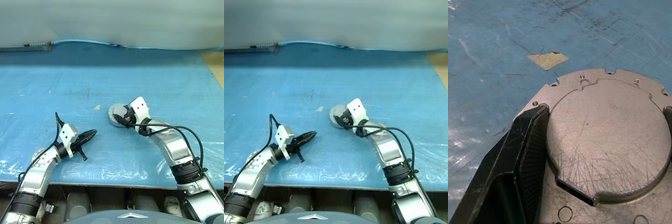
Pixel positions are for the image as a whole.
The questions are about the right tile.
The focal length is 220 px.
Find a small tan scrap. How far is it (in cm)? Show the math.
Pixel: (547, 59)
Edge pixels: (535, 62), (568, 59)
Size in the image = √((568 − 535)² + (62 − 59)²) = 33 px
Real size ≈ 2.8 cm
Distance = focal length × real size ÷ size in the image = 220 × 2.8 ÷ 33 = 18.7 cm
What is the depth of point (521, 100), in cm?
16.2
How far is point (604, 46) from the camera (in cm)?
20.3
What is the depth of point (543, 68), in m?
0.18
